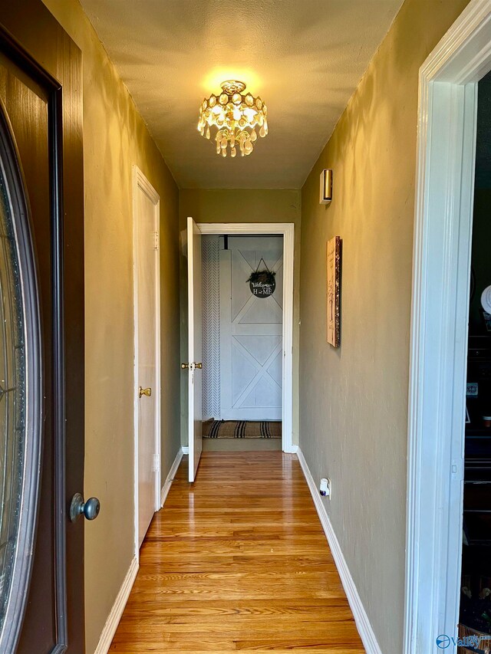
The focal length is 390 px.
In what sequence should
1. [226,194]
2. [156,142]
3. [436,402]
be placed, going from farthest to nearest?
[226,194], [156,142], [436,402]

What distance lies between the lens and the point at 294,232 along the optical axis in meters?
3.56

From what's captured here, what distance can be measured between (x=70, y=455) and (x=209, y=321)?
13.1 ft

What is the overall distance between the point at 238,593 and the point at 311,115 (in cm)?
250

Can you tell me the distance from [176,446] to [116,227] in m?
2.27

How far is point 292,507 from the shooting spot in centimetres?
269

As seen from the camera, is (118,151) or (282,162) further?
(282,162)

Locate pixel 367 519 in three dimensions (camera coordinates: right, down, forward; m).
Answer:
(0.51, 0.81, 1.63)

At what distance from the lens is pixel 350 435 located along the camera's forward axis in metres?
1.88

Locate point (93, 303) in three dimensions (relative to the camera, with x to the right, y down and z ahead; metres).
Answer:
(-0.57, -0.09, 1.45)

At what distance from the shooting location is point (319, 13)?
135cm

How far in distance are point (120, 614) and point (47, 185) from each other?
1.88 meters

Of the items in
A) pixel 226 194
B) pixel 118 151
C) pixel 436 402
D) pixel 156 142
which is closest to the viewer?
pixel 436 402

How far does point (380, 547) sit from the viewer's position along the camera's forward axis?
4.79 feet

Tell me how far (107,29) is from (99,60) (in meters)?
0.11

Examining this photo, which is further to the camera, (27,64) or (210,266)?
(210,266)

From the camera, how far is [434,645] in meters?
1.14

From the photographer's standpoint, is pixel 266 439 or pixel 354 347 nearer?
pixel 354 347

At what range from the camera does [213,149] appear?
2582mm

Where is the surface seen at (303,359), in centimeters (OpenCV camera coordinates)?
(52, 29, 347)

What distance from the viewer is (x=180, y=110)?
2045 millimetres

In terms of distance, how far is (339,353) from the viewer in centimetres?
213

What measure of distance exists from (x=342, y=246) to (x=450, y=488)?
51.6 inches
